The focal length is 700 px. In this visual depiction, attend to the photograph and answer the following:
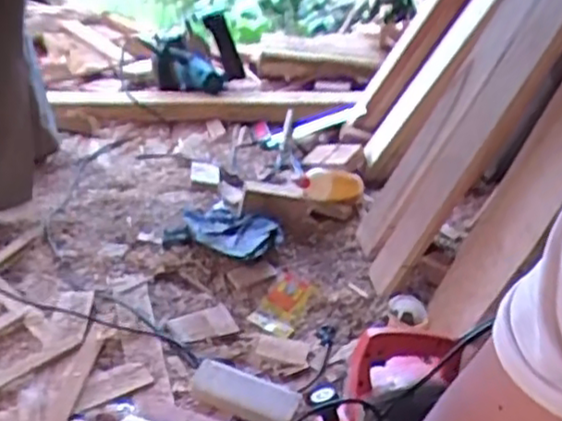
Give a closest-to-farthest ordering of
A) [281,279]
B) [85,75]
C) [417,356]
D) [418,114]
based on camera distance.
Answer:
1. [417,356]
2. [281,279]
3. [418,114]
4. [85,75]

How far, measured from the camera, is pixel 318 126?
1.774m

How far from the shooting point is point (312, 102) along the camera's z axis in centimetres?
185.6

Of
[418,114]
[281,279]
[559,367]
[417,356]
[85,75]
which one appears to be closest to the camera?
[559,367]

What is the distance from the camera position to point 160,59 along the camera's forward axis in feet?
6.634

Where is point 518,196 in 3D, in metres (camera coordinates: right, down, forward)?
(0.360, -0.022, 1.057)

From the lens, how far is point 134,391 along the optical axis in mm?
1054

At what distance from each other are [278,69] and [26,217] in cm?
93.1

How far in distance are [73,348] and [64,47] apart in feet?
4.542

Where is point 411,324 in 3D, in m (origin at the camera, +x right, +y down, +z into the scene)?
(0.212, 0.185, 1.131)

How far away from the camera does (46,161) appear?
1.662 m

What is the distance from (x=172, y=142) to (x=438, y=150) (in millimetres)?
747

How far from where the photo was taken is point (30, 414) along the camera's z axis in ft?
3.231

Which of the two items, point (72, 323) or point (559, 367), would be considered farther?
point (72, 323)

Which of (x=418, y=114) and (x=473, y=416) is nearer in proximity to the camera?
(x=473, y=416)

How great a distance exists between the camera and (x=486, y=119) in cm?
110.0

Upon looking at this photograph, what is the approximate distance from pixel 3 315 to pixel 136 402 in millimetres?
307

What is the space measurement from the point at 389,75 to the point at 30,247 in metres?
0.924

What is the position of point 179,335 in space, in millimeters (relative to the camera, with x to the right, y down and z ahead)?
(-167, 207, 1159)

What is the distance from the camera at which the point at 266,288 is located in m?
1.277

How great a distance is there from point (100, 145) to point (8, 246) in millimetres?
467

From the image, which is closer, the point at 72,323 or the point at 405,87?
the point at 72,323

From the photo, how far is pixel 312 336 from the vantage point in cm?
120.1
